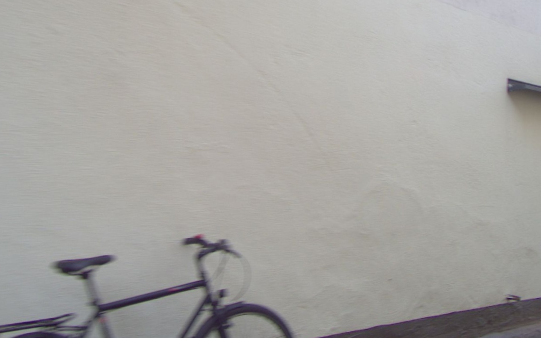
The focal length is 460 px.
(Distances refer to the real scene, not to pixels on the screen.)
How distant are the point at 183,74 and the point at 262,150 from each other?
28.5 inches

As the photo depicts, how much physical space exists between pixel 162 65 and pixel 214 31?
0.42m

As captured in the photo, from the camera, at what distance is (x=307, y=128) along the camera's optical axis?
3.24m

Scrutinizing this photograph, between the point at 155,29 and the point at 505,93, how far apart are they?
3586mm

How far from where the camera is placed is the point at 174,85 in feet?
8.87

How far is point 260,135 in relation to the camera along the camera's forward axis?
10.1ft

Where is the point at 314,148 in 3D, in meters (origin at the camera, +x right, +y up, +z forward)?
(0.31, 0.14, 3.30)

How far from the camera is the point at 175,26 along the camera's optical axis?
268 cm

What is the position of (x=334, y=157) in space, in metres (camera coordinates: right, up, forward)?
(0.47, 0.08, 3.41)

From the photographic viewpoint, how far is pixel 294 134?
321cm

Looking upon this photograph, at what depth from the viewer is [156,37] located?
263cm

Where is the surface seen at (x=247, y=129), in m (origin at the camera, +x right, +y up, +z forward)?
(-0.15, 0.24, 2.98)

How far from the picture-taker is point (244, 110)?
2994 millimetres

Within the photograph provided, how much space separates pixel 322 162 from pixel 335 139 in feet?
0.65

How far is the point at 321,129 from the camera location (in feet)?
10.9

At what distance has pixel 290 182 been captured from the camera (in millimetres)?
3192

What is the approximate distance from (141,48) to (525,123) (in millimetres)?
4028
